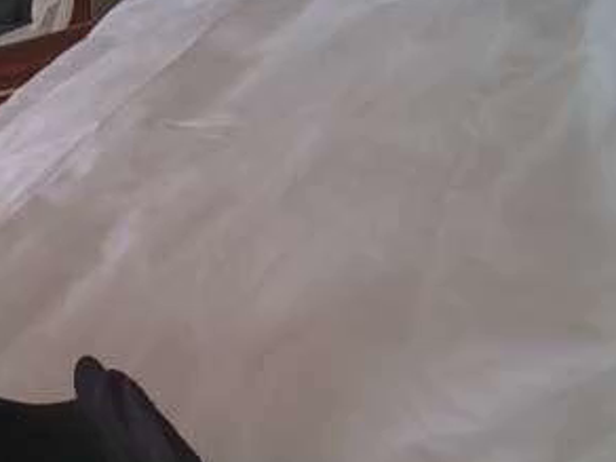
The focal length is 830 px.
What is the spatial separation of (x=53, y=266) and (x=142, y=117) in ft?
0.821

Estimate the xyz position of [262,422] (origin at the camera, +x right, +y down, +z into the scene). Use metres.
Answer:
(-0.018, 0.079, 0.338)

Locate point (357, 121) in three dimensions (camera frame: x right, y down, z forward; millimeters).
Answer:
(32, -75, 605)

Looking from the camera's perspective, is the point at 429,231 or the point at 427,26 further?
the point at 427,26

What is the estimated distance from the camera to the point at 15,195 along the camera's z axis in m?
0.635

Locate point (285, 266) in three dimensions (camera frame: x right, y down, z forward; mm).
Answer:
(-12, 19, 440)

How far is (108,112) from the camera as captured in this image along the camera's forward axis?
2.462ft

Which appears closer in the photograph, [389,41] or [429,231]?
[429,231]

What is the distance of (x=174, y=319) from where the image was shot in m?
0.421

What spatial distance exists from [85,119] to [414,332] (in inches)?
19.03

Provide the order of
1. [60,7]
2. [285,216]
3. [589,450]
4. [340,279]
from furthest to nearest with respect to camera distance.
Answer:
[60,7], [285,216], [340,279], [589,450]

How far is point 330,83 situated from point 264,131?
3.56 inches

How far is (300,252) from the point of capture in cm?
45.0

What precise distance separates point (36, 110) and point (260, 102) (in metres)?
0.332

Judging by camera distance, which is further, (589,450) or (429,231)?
(429,231)

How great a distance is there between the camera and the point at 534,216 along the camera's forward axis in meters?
0.431

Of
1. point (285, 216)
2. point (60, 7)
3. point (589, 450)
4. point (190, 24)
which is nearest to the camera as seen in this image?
point (589, 450)

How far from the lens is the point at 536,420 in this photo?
0.314 metres

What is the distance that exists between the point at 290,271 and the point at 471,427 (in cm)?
14.8

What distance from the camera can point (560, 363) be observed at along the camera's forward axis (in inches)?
13.29

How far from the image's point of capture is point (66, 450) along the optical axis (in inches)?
11.52

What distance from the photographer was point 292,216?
0.493m

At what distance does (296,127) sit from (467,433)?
350 mm
